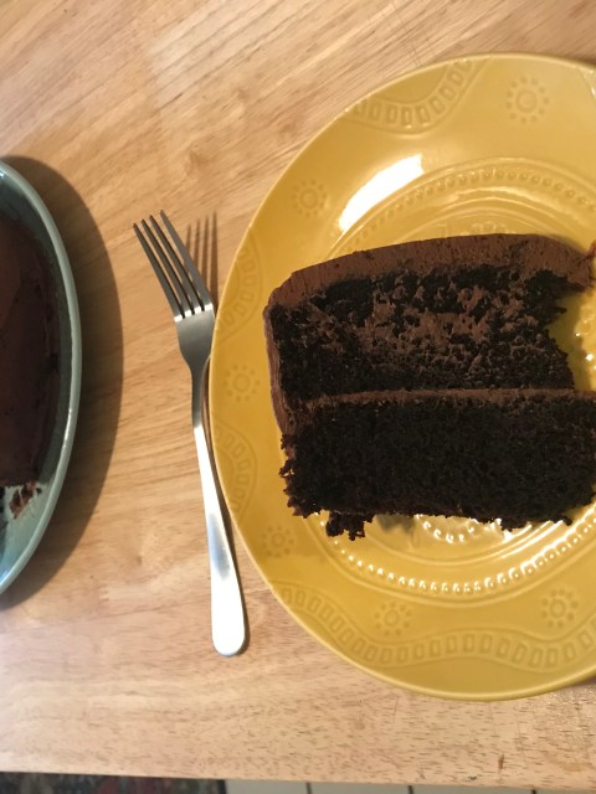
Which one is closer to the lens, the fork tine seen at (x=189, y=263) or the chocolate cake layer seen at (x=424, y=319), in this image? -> chocolate cake layer
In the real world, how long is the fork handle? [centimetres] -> 11.4
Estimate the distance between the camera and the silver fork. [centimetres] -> 46.9
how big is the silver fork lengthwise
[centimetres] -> 18.8
